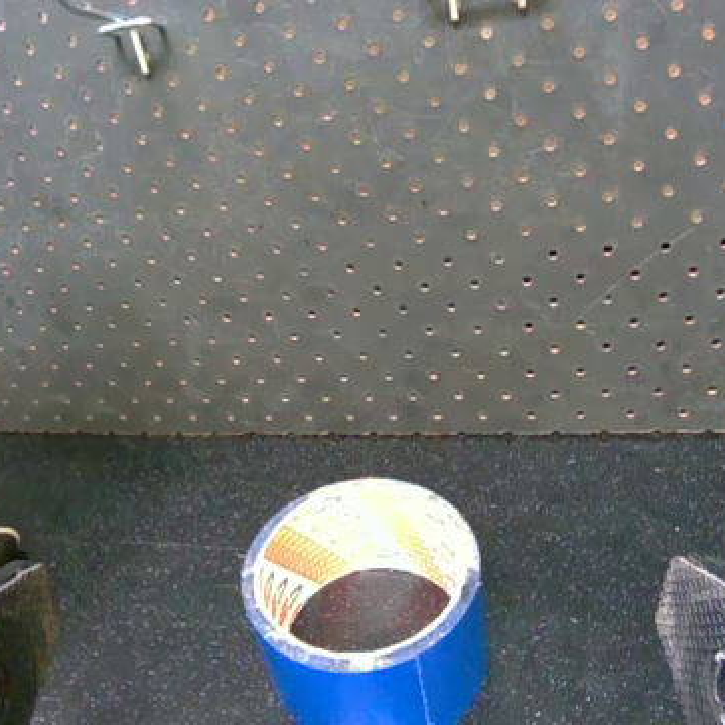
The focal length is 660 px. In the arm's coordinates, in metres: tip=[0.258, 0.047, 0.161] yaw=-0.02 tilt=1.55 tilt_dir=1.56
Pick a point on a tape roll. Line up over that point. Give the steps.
Tape roll: pixel (365, 593)
Where the gripper would land: below the picture
Offset right in the picture ≈ -0.024 m
Offset up in the picture ≈ 0.134 m
Picture right, in the arm's axes = (cos(yaw), sin(yaw)) = (cos(-0.02), sin(-0.02)) = (1.000, -0.020)
Picture up, in the arm's axes = (-sin(yaw), cos(yaw)) = (0.020, 1.000)
Move = offset right · picture right + offset up · picture up = -0.024 · (1.000, -0.020) + 0.134 · (0.020, 1.000) = (-0.021, 0.134) m
Goal = tip + move = (0.258, 0.047) + (-0.021, 0.134) = (0.237, 0.181) m
Length of the move = √((-0.021)² + 0.134²) = 0.136 m
Lined up before moving (within 0.02 m)? 0.136 ≥ 0.02, so no
